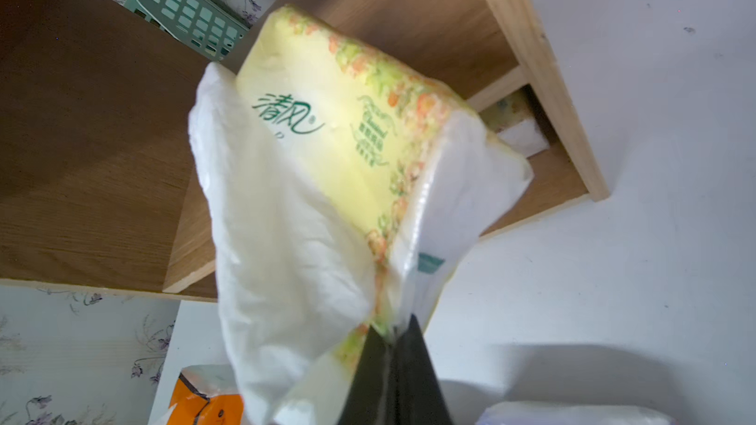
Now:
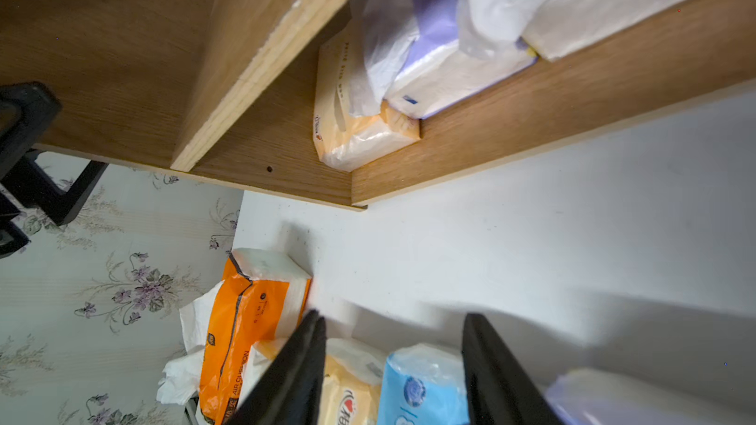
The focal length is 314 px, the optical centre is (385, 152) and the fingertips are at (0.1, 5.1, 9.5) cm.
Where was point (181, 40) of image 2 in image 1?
[172, 178]
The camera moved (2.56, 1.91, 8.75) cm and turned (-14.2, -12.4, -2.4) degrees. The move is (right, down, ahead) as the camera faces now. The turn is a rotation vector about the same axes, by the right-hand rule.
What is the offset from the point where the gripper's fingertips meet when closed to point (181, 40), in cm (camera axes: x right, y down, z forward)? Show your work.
In image 1: (172, 178)
Lens distortion: small
With the camera's turn undone = (172, 178) rotated by (14.2, 12.4, 2.4) degrees = (259, 94)
Parallax in x = 259 − 181 = 78 px
Pixels from centre = 259 − 385 = -126 px
Depth = (focal length × move right − pixels from centre × move ahead) ÷ parallax = (314 × 2.56 − (-126) × 8.75) ÷ 78 = (803.84 − (-1102.5)) ÷ 78 = 1906.34 ÷ 78 = 24.4 cm
Right of the camera ≈ -15.9 cm
Down from the camera ≈ -8.2 cm
From the fingertips = (right, down, depth) − fingertips = (-15.9, -8.2, 24.4) − (0.1, 5.1, 9.5) = (-16.0, -13.3, 14.9) cm
Between the fingers? no
